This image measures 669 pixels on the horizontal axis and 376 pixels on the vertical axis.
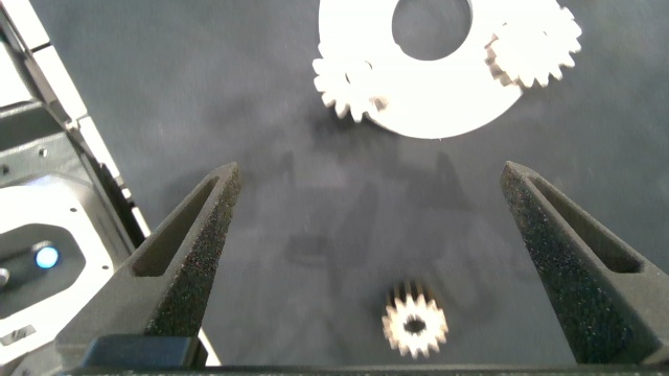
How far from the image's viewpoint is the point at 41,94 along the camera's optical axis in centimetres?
30.0

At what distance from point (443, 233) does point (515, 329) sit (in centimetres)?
8.9

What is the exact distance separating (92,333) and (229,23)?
0.211 metres

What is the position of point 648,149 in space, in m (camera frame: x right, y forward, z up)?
(0.192, 0.209, 0.024)

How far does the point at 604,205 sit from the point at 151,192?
1.027ft

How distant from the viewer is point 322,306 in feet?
0.833

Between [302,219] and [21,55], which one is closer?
[302,219]

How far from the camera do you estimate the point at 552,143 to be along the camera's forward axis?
21.4 cm

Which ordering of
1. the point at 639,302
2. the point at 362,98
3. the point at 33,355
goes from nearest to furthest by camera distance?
the point at 639,302
the point at 362,98
the point at 33,355

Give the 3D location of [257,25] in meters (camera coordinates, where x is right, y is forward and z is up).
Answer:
(-0.053, 0.221, 0.107)

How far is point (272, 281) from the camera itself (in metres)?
0.254

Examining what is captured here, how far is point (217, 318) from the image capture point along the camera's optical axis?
265 mm

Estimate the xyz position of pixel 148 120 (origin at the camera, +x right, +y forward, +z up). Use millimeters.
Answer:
(-136, 241, 49)

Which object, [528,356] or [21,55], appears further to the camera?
[21,55]

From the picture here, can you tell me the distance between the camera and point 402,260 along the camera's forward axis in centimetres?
24.0

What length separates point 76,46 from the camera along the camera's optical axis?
237 millimetres

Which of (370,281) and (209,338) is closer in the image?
(370,281)

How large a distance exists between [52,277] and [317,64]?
0.315m

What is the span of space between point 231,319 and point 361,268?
0.363 ft

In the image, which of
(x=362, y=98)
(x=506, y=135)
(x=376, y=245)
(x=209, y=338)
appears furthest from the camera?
(x=209, y=338)

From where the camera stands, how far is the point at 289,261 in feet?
0.820

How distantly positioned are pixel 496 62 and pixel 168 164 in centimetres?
22.3

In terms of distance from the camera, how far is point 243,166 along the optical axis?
24.0 centimetres
